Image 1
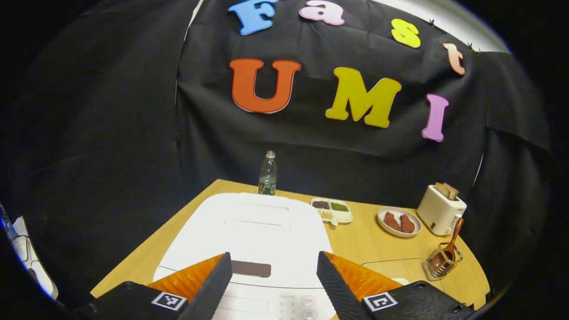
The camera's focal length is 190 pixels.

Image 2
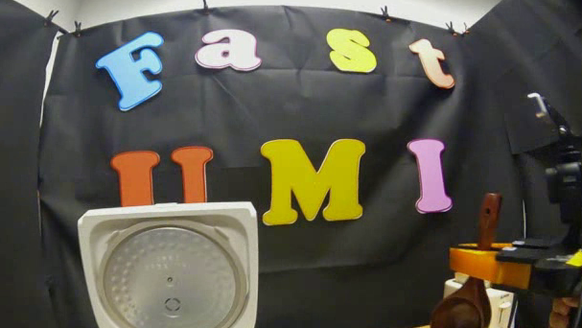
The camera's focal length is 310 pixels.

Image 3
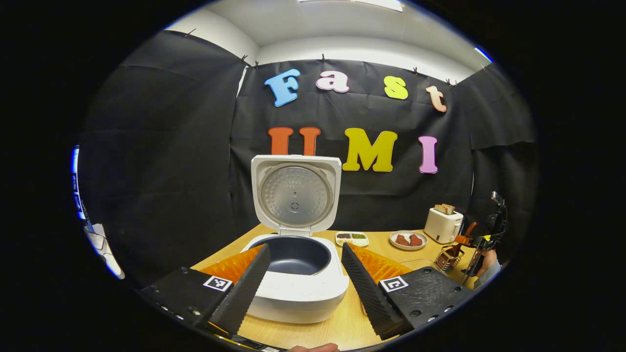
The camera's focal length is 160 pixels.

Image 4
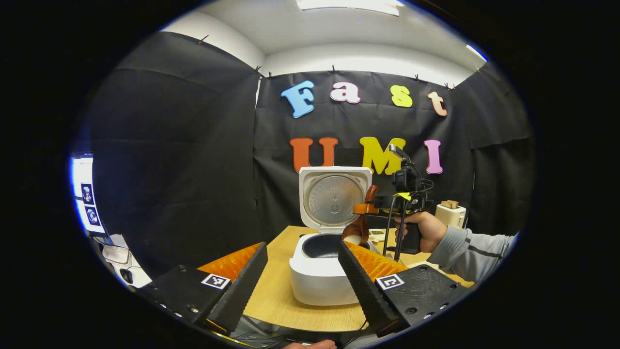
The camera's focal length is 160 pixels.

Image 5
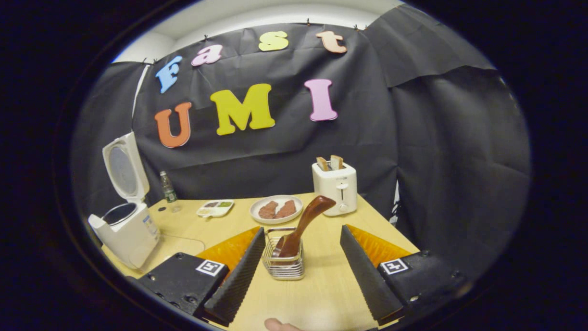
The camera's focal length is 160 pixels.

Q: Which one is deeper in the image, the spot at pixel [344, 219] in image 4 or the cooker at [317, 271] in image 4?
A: The spot at pixel [344, 219] in image 4.
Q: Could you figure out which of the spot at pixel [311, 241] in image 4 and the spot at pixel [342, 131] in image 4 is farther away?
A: The spot at pixel [342, 131] in image 4.
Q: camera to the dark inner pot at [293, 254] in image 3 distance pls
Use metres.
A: 0.397 m.
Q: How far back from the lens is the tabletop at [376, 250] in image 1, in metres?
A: 0.440 m.
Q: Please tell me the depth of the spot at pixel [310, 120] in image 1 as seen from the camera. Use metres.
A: 0.813 m.
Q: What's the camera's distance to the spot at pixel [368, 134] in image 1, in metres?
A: 0.825 m.
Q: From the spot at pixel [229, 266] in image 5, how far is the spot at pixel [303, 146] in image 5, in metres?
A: 0.796 m.
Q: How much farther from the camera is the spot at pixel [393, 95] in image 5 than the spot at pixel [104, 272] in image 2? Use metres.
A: 0.431 m.
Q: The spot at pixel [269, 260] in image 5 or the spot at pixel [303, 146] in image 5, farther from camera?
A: The spot at pixel [303, 146] in image 5.
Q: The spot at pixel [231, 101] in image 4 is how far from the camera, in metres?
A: 0.759 m.
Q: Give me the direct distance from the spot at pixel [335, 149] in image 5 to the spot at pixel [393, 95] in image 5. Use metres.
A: 0.579 m.
